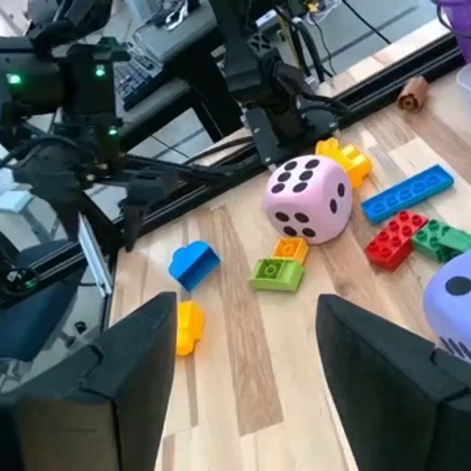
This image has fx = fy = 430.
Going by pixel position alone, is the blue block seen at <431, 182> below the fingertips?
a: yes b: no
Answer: b
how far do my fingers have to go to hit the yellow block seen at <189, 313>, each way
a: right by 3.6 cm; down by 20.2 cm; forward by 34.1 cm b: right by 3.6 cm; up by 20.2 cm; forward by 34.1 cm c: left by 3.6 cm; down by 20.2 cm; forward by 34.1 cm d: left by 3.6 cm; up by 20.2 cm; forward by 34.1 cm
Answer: c
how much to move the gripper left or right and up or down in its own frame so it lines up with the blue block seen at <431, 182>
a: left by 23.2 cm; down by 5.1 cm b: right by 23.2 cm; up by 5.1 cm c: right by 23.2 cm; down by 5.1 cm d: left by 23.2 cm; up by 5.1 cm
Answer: c
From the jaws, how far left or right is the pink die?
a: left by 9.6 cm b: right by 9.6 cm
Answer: b
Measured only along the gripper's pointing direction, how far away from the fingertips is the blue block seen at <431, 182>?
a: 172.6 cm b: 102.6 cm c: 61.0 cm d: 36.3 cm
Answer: d
